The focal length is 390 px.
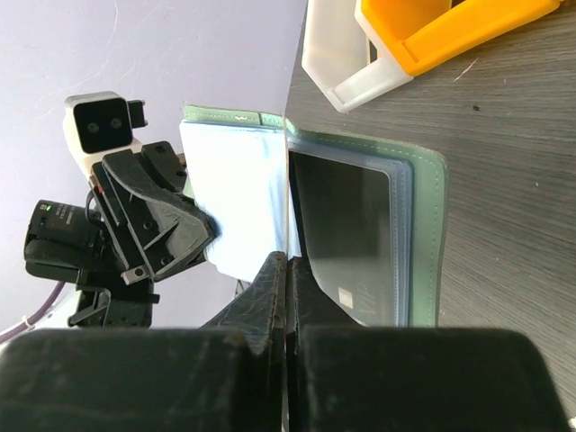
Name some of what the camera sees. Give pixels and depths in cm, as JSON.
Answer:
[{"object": "dark card", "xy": [344, 225], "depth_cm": 16.1}]

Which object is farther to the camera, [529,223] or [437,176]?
[529,223]

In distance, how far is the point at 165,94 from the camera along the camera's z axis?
27.43 inches

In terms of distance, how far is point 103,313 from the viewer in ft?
1.236

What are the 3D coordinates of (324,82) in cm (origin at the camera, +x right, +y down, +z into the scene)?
(3.8, -14.0, 40.6)

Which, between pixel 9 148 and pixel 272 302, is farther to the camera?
pixel 9 148

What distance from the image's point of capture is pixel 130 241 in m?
0.292

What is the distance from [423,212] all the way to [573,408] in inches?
6.30

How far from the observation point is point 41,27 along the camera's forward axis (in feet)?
2.013

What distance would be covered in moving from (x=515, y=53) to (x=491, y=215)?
10.9 cm

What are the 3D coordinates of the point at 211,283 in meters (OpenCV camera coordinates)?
(-0.164, 0.145, 0.842)

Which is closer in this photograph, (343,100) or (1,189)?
(343,100)

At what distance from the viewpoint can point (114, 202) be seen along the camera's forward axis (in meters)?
0.285

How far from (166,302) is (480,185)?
70.5cm

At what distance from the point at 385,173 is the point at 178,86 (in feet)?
2.130

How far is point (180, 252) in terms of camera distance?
0.880 ft

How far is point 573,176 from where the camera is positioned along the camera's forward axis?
21.0cm

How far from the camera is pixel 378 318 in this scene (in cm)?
16.3
